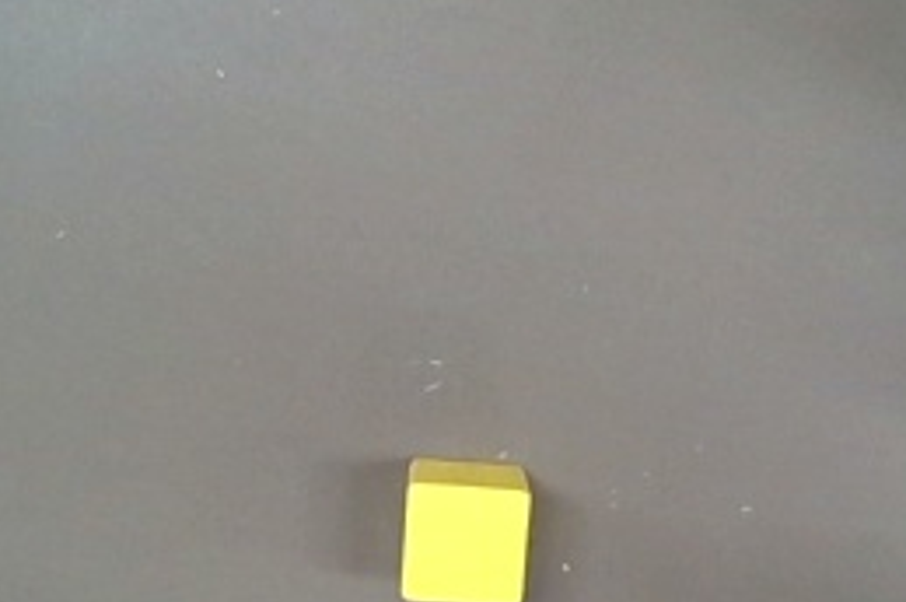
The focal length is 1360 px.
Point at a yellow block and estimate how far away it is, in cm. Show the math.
Position in the image: (466, 547)
Edges: (407, 530), (526, 538)
Span in pixels = √((526 − 407)² + (538 − 530)²) = 119 px
True span ≈ 4.7 cm
Distance = focal length × true span / span in pixels = 1360 × 4.7 / 119 = 53.7 cm
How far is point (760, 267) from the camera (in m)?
0.584
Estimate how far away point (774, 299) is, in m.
0.586
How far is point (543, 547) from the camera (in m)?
0.599
